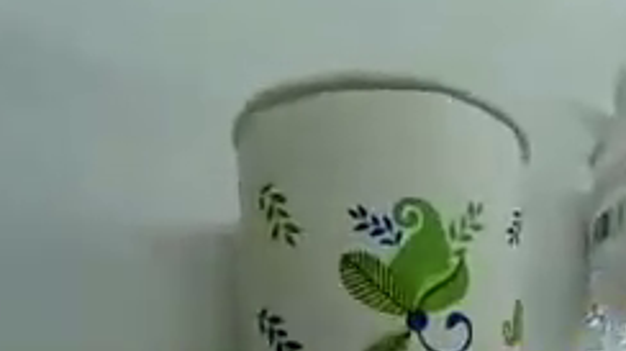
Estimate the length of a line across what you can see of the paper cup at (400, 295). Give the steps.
Real size ≈ 5.6 cm
Endpoints: (239, 295), (522, 295)
Apparent size = 522 − 239 = 283 px
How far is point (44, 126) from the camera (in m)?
0.150
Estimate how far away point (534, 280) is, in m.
0.193
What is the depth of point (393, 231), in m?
0.091
